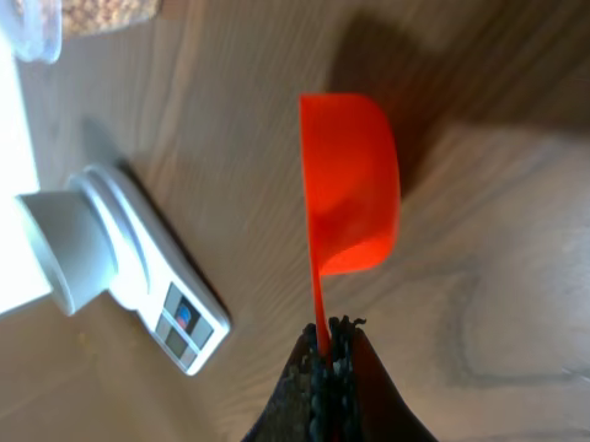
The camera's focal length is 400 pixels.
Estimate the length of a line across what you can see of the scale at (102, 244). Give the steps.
True span ≈ 22.3 cm
Opposite edges: (59, 191), (187, 373)
Span in the image = sqrt((187 - 59)^2 + (373 - 191)^2) = 223 px
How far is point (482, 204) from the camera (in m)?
0.14
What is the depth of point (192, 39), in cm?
22.9
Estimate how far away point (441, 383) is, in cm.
19.0
